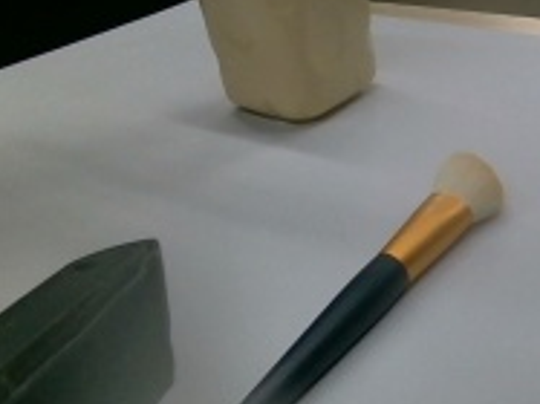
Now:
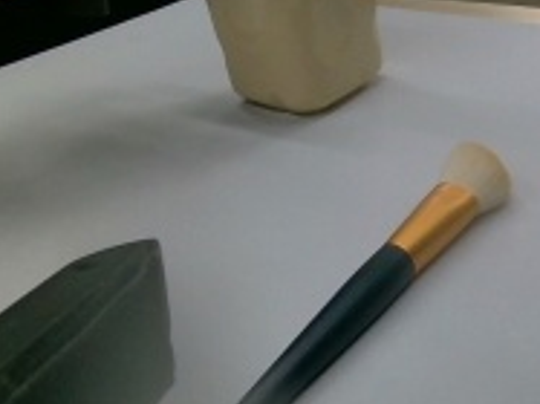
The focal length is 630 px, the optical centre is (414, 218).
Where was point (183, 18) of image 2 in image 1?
[177, 24]
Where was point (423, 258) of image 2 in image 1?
[417, 266]
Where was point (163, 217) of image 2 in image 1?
[158, 224]
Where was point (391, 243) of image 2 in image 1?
[385, 253]
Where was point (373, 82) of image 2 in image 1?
[367, 90]
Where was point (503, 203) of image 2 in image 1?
[497, 212]
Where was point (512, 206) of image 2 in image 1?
[506, 215]
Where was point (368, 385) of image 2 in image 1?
[363, 393]
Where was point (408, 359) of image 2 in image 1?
[403, 367]
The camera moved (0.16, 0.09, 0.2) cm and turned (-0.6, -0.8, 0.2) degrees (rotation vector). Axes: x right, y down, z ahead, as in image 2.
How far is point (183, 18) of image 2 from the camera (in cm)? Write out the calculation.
In image 1: (177, 24)
Lens distortion: small
With the camera's turn undone = (177, 24) rotated by (0.6, 0.8, -0.2) degrees = (186, 19)
Disparity in x = 186 - 183 = 3 px, too small to triangulate
Depth by eye ~ 60.5 cm
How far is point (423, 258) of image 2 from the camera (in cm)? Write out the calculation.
In image 1: (417, 266)
Lens distortion: small
With the camera's turn undone = (417, 266) rotated by (0.6, 0.8, -0.2) degrees = (426, 259)
Disparity in x = 426 - 423 = 3 px, too small to triangulate
Depth by eye ~ 24.5 cm
